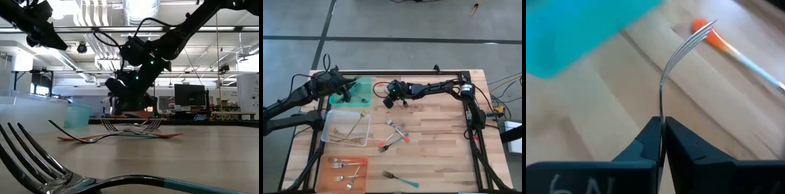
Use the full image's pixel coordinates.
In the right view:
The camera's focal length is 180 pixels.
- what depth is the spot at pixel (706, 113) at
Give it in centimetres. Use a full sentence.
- The estimated depth of the spot at pixel (706, 113) from the camera is 14.8 cm.
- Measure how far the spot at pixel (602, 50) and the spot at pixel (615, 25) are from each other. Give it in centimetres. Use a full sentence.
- A string stretched from the spot at pixel (602, 50) to the spot at pixel (615, 25) would measure 3.1 cm.
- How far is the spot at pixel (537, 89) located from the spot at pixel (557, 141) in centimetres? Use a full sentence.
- The direct distance between the spot at pixel (537, 89) and the spot at pixel (557, 141) works out to 5.8 cm.
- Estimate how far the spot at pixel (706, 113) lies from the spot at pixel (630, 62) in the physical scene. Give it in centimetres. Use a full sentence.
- The straight-line distance between the spot at pixel (630, 62) and the spot at pixel (706, 113) is 8.5 cm.
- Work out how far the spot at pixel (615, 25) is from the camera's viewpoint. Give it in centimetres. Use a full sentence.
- The spot at pixel (615, 25) is at a depth of 18.3 cm.
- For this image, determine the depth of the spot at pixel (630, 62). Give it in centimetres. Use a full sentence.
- The spot at pixel (630, 62) has a depth from the camera of 17.0 cm.
